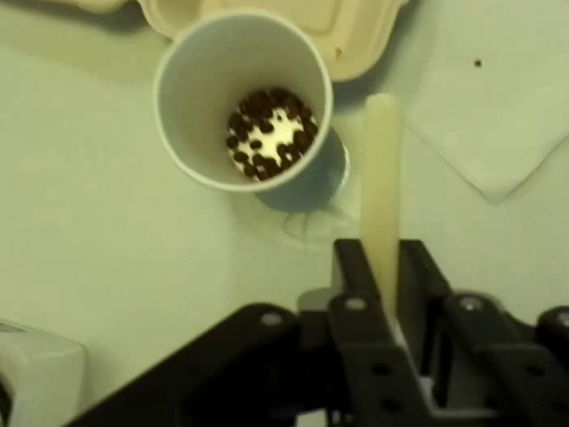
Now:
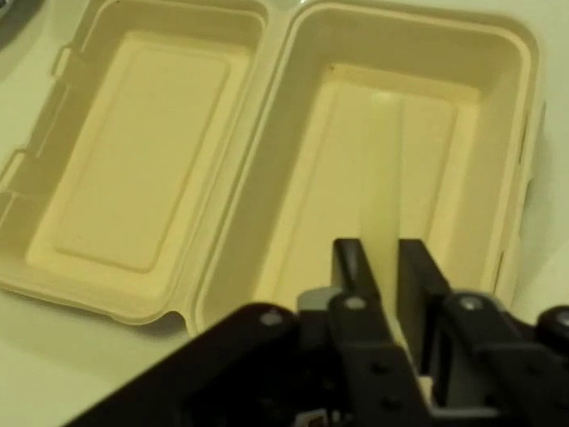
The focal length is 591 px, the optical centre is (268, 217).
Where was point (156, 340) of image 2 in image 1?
[118, 35]
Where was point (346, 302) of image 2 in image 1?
on the gripper
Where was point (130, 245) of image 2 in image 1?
out of view
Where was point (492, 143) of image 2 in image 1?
out of view
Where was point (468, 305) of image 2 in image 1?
on the gripper
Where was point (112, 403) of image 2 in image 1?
on the gripper
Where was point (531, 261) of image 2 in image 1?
out of view
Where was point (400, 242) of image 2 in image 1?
on the gripper
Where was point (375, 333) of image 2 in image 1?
on the gripper
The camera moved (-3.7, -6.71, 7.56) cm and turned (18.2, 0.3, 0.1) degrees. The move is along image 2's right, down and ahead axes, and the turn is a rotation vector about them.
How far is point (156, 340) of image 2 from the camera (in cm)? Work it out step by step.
Same point in image 1: (118, 35)
Lens distortion: small
With the camera's turn undone = (118, 35) rotated by (-18.2, -0.3, -0.1) degrees = (121, 228)
Shift in y = 228 − 340 = -112 px
Pixels from centre = 228 − 217 = 11 px
Depth = (focal length × move down − pixels from centre × move ahead) ÷ shift = (591 × (-6.71) − 11 × 7.56) ÷ (-112) = (-3965.61 − 83.16) ÷ (-112) = -4048.77 ÷ (-112) = 36.1 cm
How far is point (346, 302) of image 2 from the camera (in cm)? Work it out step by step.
Same point in image 1: it moves with the camera, so can't triangulate
Depth ≈ 12.8 cm
